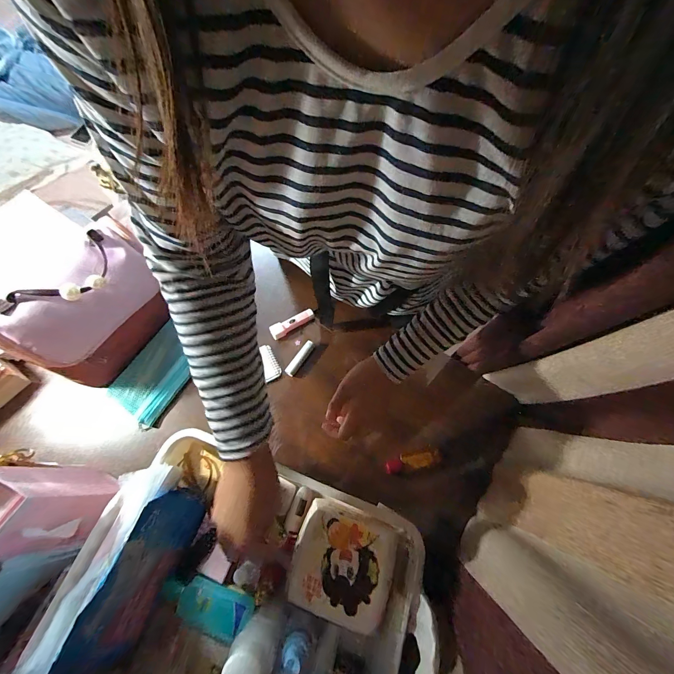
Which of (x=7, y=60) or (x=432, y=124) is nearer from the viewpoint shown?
(x=432, y=124)

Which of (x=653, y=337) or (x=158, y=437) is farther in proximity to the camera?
(x=158, y=437)

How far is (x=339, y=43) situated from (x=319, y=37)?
0.034 ft

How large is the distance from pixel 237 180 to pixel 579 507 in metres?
0.433

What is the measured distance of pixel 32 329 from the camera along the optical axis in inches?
17.03

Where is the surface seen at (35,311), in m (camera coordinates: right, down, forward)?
(-0.416, -0.035, 0.434)

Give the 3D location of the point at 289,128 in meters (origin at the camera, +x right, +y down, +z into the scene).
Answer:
(-0.029, -0.127, 0.189)

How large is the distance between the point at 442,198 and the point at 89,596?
49.4 cm

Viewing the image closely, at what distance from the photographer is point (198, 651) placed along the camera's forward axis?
370 mm

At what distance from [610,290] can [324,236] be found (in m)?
0.229

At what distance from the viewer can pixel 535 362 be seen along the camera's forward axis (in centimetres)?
40.0

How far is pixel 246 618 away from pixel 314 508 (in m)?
0.140

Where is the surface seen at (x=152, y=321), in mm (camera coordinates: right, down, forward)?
(-337, -29, 575)

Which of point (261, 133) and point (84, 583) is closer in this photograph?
point (261, 133)

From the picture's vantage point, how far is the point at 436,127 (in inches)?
6.66

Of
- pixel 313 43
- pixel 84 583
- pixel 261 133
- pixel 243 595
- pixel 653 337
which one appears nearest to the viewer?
pixel 313 43

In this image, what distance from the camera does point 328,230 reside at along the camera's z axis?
0.264 meters

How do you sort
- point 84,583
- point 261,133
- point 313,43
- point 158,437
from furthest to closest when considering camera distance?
point 158,437, point 84,583, point 261,133, point 313,43

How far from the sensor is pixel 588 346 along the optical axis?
290 millimetres

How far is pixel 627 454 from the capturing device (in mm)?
345

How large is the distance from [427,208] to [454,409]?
1.812 feet

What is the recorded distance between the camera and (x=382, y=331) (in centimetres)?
67.5

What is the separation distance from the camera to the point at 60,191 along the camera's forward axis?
1.139 meters
